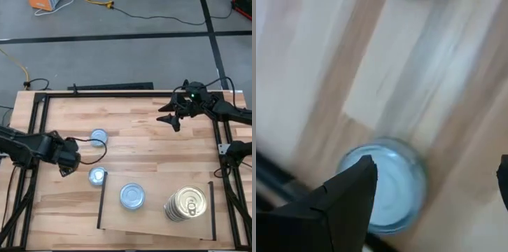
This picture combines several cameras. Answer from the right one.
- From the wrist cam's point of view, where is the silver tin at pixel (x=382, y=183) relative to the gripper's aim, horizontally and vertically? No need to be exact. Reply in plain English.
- 4 cm left and 6 cm down.
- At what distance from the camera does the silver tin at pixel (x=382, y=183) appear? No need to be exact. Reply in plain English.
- Roughly 21 cm from the viewpoint.
